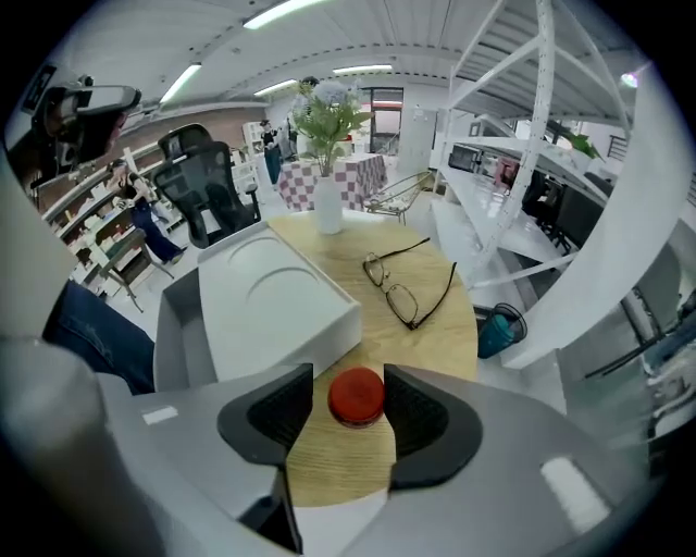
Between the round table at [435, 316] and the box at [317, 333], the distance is 0.175 metres.
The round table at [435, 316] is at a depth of 0.218 metres.
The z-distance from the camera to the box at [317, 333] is 0.132 metres.
